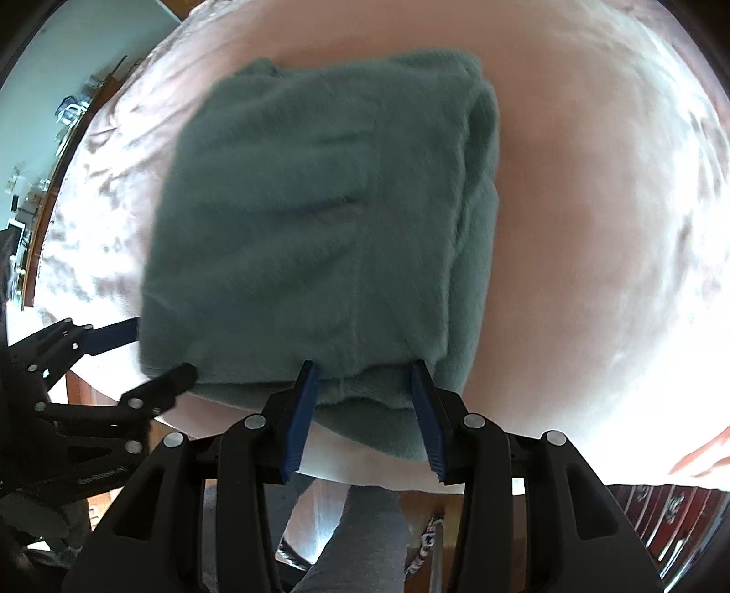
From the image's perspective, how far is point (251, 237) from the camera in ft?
0.500

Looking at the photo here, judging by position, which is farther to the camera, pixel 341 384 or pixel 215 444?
pixel 341 384

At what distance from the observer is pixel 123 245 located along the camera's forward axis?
0.270 metres

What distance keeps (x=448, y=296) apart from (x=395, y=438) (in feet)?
0.242

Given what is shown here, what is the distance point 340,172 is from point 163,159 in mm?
294

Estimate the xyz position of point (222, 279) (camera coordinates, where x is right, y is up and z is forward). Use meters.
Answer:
(-0.082, 0.012, 0.151)

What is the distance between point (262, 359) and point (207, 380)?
0.158 ft

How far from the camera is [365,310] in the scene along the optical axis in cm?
13.1

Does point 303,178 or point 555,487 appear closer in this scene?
point 555,487

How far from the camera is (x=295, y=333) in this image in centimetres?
14.0

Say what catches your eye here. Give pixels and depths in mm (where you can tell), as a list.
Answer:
- dark red dresser (662, 507)
- bedspread (593, 228): 137 mm
- cluttered desk (18, 205)
- pants (320, 219): 143 mm

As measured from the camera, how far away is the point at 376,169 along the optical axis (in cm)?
13.8

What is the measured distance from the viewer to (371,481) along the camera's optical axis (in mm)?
159

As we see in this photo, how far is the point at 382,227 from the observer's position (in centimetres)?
13.5

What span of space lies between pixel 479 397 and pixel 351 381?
0.081 metres

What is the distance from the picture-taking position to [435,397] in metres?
0.092

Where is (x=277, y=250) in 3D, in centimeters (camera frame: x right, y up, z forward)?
(-4.5, 2.6, 14.3)

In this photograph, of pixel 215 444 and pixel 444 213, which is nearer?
pixel 215 444
